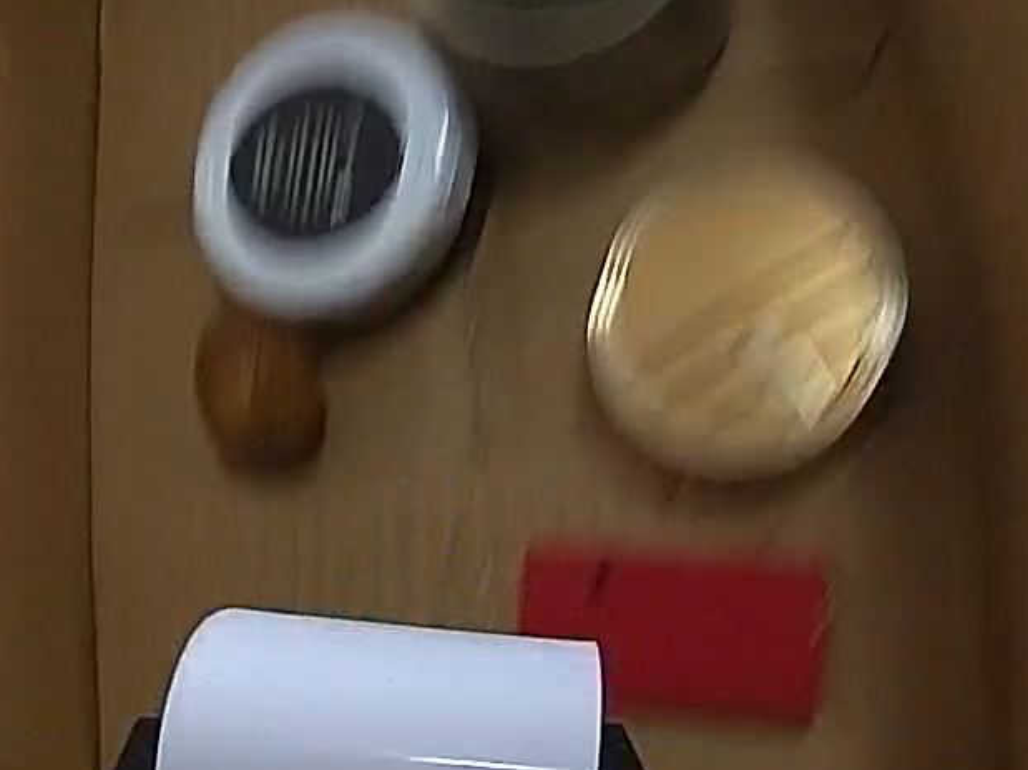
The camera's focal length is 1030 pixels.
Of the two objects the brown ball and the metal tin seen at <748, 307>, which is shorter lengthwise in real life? the brown ball
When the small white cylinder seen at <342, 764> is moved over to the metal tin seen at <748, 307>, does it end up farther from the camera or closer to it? farther
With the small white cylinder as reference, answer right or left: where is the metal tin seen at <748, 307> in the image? right
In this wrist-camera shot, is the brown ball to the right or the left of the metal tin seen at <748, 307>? left
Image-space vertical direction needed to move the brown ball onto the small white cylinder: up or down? down
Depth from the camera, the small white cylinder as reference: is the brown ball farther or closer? farther
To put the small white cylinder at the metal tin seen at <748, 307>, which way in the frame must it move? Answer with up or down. up
